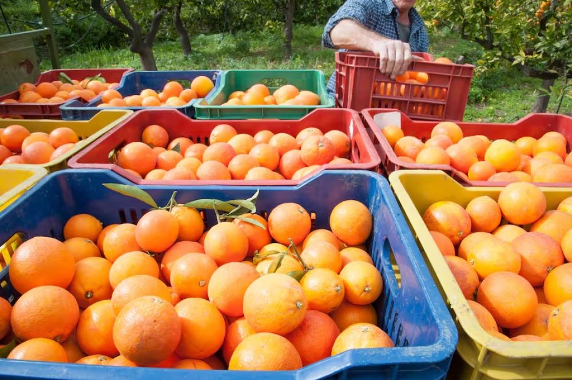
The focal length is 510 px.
Check if the spot at (x=499, y=292) is closer to camera than the red plastic crate located at (x=205, y=127).
[1] No
[2] Yes
=> 2
Could you estimate how far the blue plastic crate located at (x=136, y=88) is from the camera?
[1] 876 mm
[2] 2313 mm
[3] 1423 mm
=> 3
How far away does the orange located at (x=265, y=354) sit from the point where this was shot?
[1] 1045 mm
[2] 537 mm
=> 2
What's the camera's distance to the spot at (x=289, y=291)?
[1] 580 mm
[2] 294 mm
=> 1
What distance separates the spot at (x=360, y=12) from the camera?
[1] 1188 mm
[2] 1692 mm
=> 1
distance camera the spot at (x=233, y=198)
[1] 1148 mm
[2] 739 mm
=> 2
What is the distance between the orange located at (x=265, y=354) and the blue plastic crate located at (x=136, y=88), measured point to point?
[1] 585 mm
[2] 1073 mm
[3] 319 mm
[4] 174 mm
=> 2
